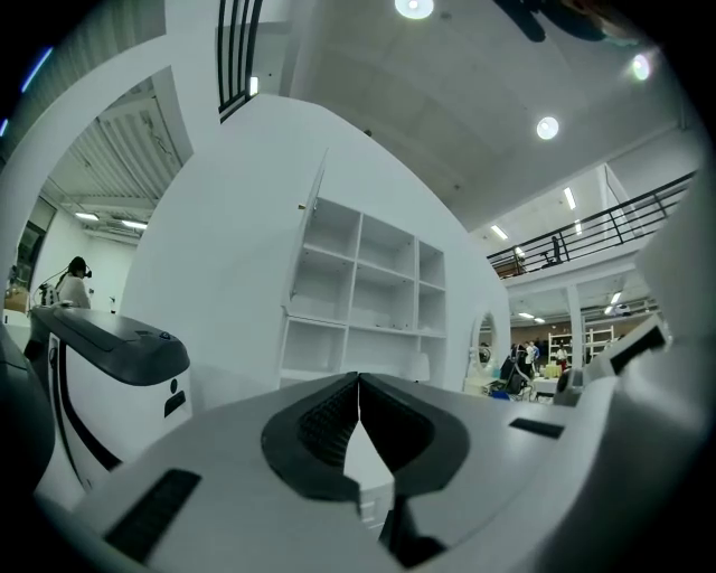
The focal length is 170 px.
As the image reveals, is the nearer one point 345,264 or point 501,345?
point 345,264

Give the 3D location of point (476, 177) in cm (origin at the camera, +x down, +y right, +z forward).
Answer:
(-337.5, 362.3, 392.3)

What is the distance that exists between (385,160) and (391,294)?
153.0 cm

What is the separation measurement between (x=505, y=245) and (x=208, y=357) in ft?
25.21

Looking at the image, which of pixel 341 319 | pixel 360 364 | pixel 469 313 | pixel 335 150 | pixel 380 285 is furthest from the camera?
pixel 469 313

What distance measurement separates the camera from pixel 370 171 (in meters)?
1.45

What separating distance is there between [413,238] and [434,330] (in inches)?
25.64

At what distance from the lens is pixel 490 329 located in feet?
5.48

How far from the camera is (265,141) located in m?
1.09

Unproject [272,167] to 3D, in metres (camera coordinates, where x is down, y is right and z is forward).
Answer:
(-0.949, -0.649, 1.072)

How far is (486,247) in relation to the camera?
17.731ft

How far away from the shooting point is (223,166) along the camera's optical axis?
36.44 inches

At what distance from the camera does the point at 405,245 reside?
1167 mm

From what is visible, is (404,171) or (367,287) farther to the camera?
(404,171)

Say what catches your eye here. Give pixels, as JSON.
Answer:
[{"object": "large white-and-black rounded machine", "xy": [116, 349]}, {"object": "small black person-shaped pictogram", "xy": [173, 397]}]

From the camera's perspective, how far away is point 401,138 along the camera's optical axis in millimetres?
3552

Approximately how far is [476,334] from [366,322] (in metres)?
1.27

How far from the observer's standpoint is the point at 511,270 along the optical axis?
3.53 metres
